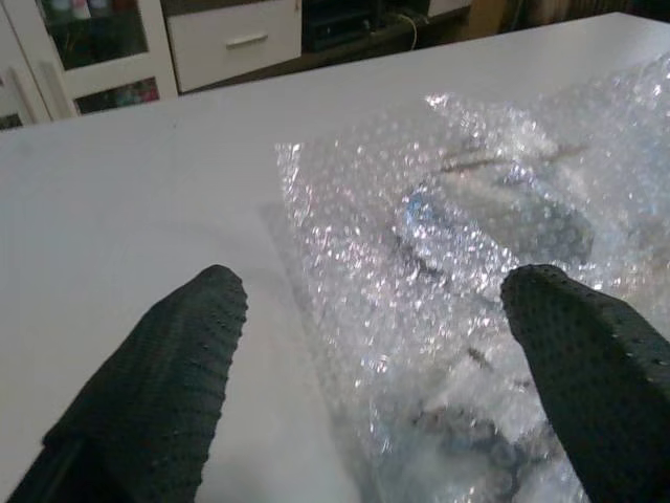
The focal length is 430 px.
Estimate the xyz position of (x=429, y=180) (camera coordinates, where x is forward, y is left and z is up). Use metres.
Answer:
(0.213, -0.046, 0.035)

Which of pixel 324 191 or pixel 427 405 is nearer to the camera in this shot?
pixel 427 405

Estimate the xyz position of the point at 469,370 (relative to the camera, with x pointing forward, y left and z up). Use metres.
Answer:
(0.162, -0.050, -0.045)

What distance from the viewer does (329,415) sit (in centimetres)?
16.4

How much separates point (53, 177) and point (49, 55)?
30.13 inches

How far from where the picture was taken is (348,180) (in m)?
0.231

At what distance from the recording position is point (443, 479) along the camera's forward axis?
0.147m

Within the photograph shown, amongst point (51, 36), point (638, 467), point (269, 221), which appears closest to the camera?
point (638, 467)

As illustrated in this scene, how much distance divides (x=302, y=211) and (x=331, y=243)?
2.4 cm

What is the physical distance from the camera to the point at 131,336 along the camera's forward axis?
7.3 centimetres

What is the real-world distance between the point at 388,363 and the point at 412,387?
0.048 ft

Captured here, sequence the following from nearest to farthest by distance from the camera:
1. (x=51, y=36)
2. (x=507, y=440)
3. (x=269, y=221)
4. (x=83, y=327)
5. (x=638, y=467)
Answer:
(x=638, y=467) → (x=507, y=440) → (x=83, y=327) → (x=269, y=221) → (x=51, y=36)

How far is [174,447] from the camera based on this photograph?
0.211ft

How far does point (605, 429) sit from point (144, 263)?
21.6 cm

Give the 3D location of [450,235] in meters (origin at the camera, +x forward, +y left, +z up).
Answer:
(0.213, -0.056, 0.008)

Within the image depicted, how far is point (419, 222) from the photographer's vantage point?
0.216 meters

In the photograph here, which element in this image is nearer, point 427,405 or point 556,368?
point 556,368

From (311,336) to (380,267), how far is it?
0.053 metres

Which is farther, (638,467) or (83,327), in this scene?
(83,327)

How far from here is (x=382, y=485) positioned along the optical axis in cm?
14.7

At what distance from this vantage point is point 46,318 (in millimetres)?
196

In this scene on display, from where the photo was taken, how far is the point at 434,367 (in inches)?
7.02

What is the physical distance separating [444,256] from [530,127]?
0.079 metres
